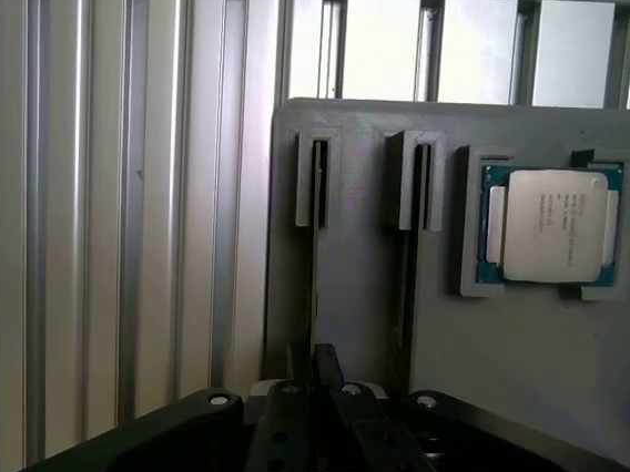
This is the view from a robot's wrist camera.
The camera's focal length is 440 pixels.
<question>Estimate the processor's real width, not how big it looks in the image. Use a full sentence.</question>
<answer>Measured across, the processor comes to 5.1 cm.</answer>
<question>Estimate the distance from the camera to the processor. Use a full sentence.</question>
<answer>The distance between the camera and the processor comes out to 16.3 cm.</answer>
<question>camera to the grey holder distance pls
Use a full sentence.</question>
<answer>The grey holder sits 17.9 cm from the camera.</answer>
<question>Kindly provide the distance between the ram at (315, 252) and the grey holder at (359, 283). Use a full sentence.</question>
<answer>In the real scene, the ram and the grey holder are separated by 2.5 cm, point to point.</answer>
